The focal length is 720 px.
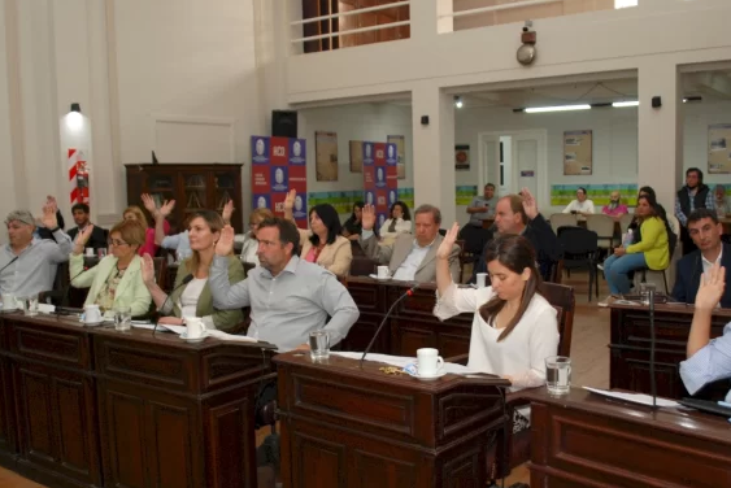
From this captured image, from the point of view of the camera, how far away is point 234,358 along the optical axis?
3210mm

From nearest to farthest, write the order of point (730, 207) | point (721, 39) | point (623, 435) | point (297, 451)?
point (623, 435)
point (297, 451)
point (721, 39)
point (730, 207)

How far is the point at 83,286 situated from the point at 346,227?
5.22 m

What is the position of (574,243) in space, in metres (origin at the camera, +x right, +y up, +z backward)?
(2.67, 0.01, -9.07)

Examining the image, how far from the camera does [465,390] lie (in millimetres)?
2480

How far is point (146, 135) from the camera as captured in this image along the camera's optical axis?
905 centimetres

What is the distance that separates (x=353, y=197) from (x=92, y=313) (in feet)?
32.6

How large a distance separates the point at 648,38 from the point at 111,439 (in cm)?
680

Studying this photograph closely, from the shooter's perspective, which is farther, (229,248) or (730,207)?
(730,207)

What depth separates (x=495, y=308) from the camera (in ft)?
9.98

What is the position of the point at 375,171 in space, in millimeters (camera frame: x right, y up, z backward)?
(186, 1272, -12623)

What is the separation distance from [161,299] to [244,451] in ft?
4.42

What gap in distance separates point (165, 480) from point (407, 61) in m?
7.32

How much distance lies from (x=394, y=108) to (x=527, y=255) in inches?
474

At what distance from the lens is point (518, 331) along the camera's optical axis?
2.91m

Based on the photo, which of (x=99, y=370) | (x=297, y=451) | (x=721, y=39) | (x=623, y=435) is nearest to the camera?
(x=623, y=435)

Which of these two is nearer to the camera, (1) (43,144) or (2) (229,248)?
(2) (229,248)

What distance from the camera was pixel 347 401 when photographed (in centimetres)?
259

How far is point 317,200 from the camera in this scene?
12.3 m

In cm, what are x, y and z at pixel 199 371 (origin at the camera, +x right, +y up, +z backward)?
(-70, -54, -304)

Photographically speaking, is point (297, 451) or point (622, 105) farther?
point (622, 105)

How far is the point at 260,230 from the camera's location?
11.9ft

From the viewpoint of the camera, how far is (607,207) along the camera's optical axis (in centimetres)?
1341
